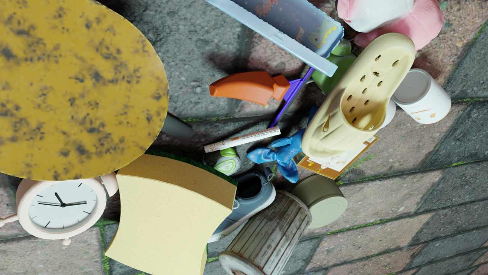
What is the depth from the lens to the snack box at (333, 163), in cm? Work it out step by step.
Edges: (297, 163), (378, 139)
Physical size parallel to the image plane ~ 18.5 cm
Size in pixels = sqrt((378 - 297)**2 + (163 - 139)**2) = 84 px
Focal length ~ 350 px
Distance = focal length * physical size / size in pixels = 350 * 18.5 / 84 = 77.1 cm
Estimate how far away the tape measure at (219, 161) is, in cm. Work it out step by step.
Edges: (203, 161), (240, 161)
Physical size parallel to the image plane ~ 7.3 cm
Size in pixels = 240 - 203 = 37 px
Distance = focal length * physical size / size in pixels = 350 * 7.3 / 37 = 69.1 cm
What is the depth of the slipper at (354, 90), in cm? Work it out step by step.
Edges: (407, 37), (316, 158)
Physical size parallel to the image plane ~ 24.9 cm
Size in pixels = sqrt((407 - 316)**2 + (158 - 37)**2) = 151 px
Distance = focal length * physical size / size in pixels = 350 * 24.9 / 151 = 57.7 cm
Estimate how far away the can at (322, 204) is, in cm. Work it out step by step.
Edges: (308, 176), (331, 223)
Physical size parallel to the image plane ~ 12.9 cm
Size in pixels = sqrt((331 - 308)**2 + (223 - 176)**2) = 52 px
Distance = focal length * physical size / size in pixels = 350 * 12.9 / 52 = 86.8 cm
